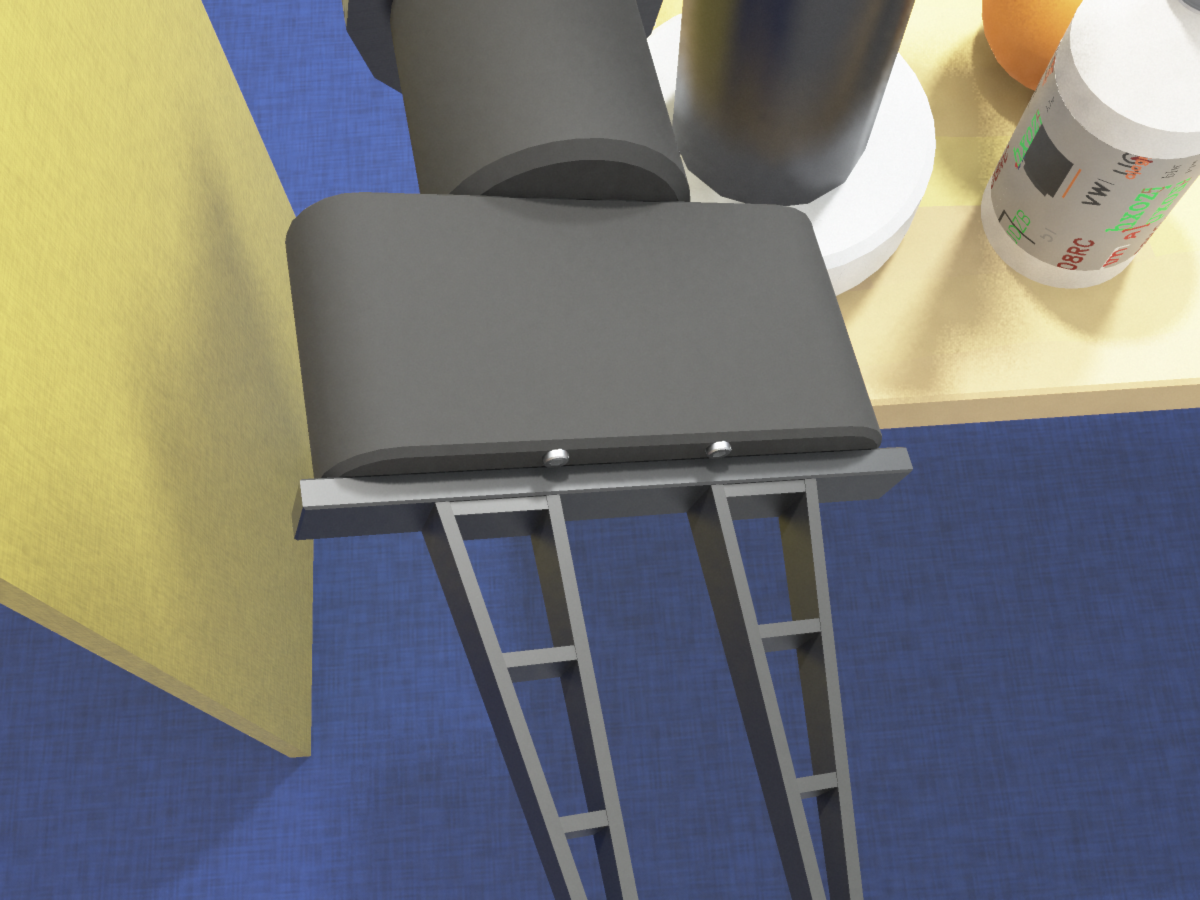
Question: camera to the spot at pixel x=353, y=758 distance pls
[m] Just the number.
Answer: 1.21

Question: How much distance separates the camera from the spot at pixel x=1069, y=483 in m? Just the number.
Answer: 1.31

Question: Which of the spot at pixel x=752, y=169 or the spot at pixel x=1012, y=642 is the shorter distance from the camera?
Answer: spot at pixel x=752, y=169

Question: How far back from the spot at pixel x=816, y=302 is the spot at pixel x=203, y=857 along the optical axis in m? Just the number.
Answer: 0.92

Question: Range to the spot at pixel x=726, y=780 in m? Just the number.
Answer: 1.21

